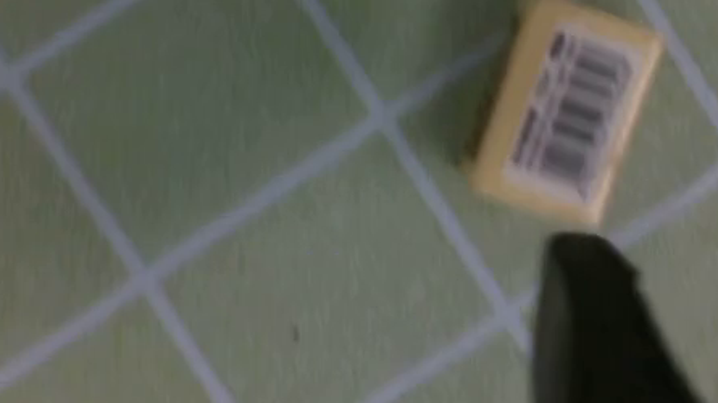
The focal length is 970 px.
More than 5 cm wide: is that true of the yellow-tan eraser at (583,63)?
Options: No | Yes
No

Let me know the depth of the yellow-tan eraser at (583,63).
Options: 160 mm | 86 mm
160 mm

